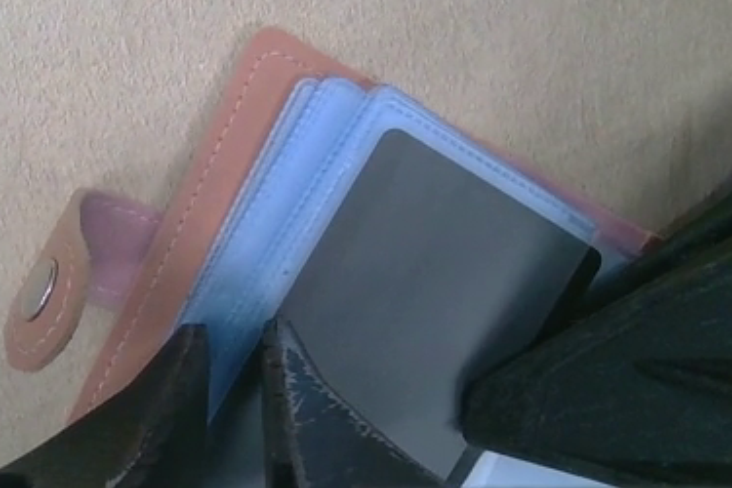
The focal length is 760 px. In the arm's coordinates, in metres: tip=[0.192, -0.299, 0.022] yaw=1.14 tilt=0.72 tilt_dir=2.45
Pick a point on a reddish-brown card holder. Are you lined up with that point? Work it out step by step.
Reddish-brown card holder: at (252, 86)
Spot straight below the gripper: (231, 331)
Error right in the picture ~ 0.005 m
Error up in the picture ~ 0.047 m
Picture right, in the arm's axes = (cos(yaw), sin(yaw)) = (cos(1.14), sin(1.14)) = (0.418, 0.909)
Picture up, in the arm's axes = (-sin(yaw), cos(yaw)) = (-0.909, 0.418)
Move = error right * picture right + error up * picture up = 0.005 * (0.418, 0.909) + 0.047 * (-0.909, 0.418) = (-0.041, 0.024) m
New position = tip + move = (0.192, -0.299) + (-0.041, 0.024) = (0.151, -0.275) m
Distance to move = sqrt((-0.041)**2 + 0.024**2) = 0.048 m
Lined up (within 0.02 m)? 0.048 >= 0.02, so no
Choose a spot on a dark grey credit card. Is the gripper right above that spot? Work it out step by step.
Dark grey credit card: at (426, 272)
Spot straight below the gripper: (231, 331)
Error right in the picture ~ 0.040 m
Error up in the picture ~ 0.011 m
Picture right, in the arm's axes = (cos(yaw), sin(yaw)) = (cos(1.14), sin(1.14)) = (0.418, 0.909)
Picture up, in the arm's axes = (-sin(yaw), cos(yaw)) = (-0.909, 0.418)
Move = error right * picture right + error up * picture up = 0.040 * (0.418, 0.909) + 0.011 * (-0.909, 0.418) = (0.007, 0.041) m
New position = tip + move = (0.192, -0.299) + (0.007, 0.041) = (0.199, -0.258) m
Distance to move = sqrt(0.007**2 + 0.041**2) = 0.042 m
Lined up (within 0.02 m)? 0.042 >= 0.02, so no
